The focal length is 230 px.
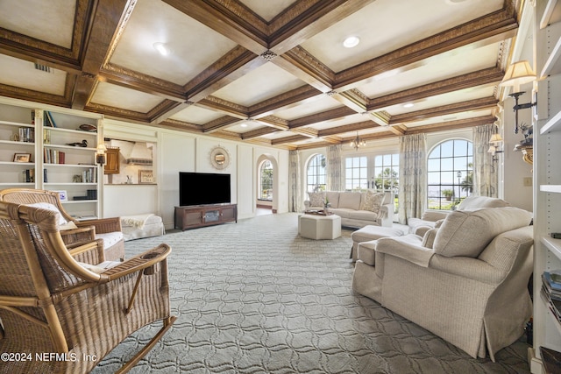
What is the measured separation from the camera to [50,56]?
2.51 meters

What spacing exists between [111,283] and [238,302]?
1.18 metres

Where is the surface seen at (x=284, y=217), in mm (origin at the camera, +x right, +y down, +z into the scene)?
(128, 992, 7371)

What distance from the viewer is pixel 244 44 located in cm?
223

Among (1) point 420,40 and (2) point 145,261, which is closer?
(2) point 145,261

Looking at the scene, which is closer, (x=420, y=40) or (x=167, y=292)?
(x=167, y=292)

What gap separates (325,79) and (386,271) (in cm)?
250

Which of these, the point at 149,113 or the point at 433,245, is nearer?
the point at 433,245

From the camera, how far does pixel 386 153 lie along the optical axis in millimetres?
6914

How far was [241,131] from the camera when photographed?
677cm

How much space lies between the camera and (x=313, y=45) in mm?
2559

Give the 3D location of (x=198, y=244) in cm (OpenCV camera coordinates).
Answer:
(-149, 105, 414)

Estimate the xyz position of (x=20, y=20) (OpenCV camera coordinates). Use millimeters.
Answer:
(-2430, -1557, 2131)

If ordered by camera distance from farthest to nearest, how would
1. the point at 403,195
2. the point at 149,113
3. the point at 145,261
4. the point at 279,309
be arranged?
the point at 403,195 → the point at 149,113 → the point at 279,309 → the point at 145,261

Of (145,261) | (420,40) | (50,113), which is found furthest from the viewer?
(50,113)

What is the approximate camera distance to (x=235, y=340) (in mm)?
1650

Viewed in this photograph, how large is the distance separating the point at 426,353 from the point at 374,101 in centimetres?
391

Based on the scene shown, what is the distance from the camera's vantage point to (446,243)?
5.19ft

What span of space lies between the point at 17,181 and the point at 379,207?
693 cm

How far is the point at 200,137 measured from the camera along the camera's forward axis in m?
6.26

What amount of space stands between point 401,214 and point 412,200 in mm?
474

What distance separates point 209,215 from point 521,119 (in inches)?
234

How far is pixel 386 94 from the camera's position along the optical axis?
3990mm
